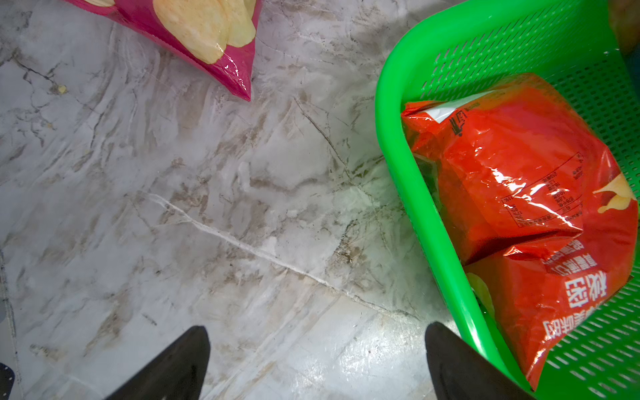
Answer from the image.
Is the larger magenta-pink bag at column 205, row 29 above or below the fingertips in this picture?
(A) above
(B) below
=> A
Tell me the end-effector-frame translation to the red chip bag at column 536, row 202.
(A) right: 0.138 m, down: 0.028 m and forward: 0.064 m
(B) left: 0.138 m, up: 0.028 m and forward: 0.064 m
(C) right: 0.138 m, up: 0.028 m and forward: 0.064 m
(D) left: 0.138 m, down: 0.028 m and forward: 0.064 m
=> C
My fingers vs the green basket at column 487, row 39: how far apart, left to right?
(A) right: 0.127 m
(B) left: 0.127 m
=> A
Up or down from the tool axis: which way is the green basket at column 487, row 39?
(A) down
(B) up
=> B
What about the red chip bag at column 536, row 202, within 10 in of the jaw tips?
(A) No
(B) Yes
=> B
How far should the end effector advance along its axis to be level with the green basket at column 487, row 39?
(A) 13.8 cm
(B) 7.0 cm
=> A
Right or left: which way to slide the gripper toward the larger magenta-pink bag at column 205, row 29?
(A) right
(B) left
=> B
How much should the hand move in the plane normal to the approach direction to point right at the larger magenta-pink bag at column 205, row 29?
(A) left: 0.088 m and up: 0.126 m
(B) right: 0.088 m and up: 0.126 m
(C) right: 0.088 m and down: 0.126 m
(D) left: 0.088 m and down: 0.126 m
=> A
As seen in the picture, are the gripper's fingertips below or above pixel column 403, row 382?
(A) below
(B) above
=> B
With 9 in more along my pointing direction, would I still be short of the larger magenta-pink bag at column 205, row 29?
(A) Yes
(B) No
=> B
